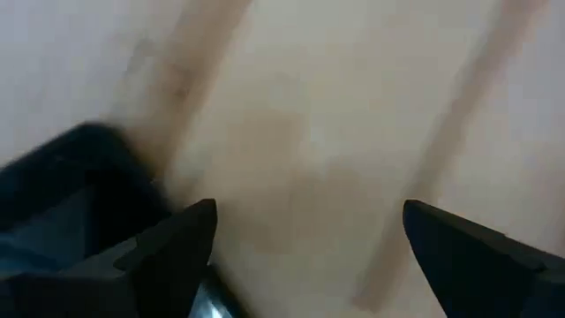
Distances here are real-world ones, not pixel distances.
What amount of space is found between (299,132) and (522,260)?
3.38 inches

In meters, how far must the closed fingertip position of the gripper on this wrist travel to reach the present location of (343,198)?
0.03

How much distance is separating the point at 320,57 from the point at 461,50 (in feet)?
0.23

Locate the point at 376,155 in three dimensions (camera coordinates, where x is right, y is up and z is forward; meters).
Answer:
(0.043, 0.003, 0.133)

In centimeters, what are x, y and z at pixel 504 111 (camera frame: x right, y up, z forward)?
(11.1, 2.5, 14.3)

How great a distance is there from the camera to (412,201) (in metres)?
0.10

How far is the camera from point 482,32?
13.7 centimetres

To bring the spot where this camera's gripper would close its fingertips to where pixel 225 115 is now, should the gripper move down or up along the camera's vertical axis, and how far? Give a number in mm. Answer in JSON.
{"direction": "up", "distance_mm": 39}

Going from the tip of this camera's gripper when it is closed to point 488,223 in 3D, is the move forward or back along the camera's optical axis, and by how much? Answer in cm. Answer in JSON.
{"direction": "forward", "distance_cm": 3.8}

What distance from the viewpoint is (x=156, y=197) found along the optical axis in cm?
11.4

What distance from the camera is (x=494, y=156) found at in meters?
0.14

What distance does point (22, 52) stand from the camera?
0.11 meters

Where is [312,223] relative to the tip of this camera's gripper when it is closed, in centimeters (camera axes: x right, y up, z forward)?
(0.2, -0.9, 2.1)

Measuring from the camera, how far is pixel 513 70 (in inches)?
5.60

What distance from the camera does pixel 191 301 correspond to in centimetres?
8.5

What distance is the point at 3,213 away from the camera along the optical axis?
10.5 centimetres

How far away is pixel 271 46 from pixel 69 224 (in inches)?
4.22

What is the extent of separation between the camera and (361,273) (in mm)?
137

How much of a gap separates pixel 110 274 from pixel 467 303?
8.6cm

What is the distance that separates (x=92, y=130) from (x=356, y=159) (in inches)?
4.32

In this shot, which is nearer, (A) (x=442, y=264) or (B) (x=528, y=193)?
(A) (x=442, y=264)

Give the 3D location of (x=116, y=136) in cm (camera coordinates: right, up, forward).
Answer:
(-6.7, 1.0, 11.2)

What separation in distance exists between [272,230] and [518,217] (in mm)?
132

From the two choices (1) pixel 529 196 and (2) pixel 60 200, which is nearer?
(2) pixel 60 200
